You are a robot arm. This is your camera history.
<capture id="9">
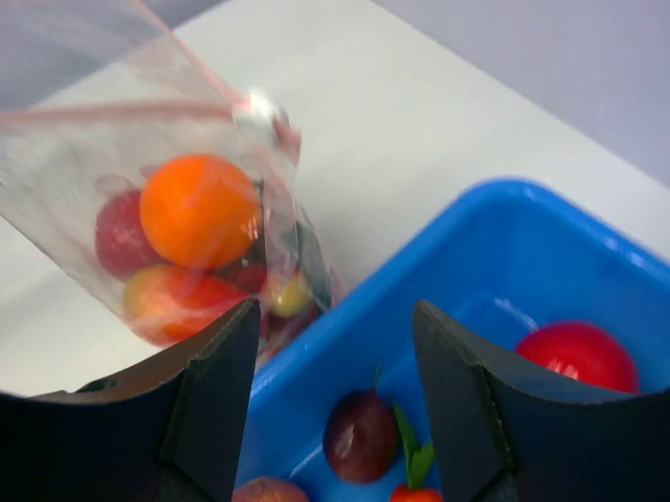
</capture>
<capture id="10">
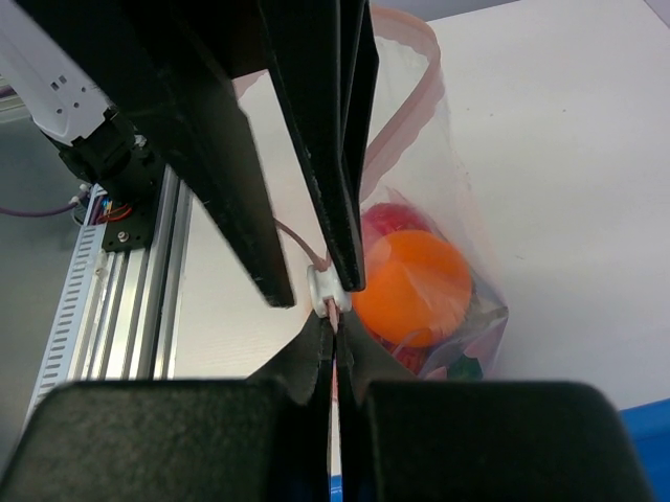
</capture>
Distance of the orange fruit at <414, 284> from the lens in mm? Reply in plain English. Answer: Depth: 259 millimeters.
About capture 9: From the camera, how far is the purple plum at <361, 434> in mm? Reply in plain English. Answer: 290 millimeters from the camera.
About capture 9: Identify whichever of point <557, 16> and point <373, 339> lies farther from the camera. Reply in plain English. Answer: The more distant is point <557, 16>.
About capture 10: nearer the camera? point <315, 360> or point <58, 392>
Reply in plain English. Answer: That would be point <58, 392>.
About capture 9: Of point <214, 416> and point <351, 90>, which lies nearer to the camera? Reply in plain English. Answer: Point <214, 416> is nearer the lens.
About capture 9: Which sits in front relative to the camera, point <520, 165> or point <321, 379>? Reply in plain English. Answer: That's point <321, 379>.
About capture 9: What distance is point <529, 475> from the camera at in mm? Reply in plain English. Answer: 62 millimeters from the camera.
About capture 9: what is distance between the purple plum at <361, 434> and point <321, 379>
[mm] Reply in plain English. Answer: Roughly 52 millimeters in a straight line.
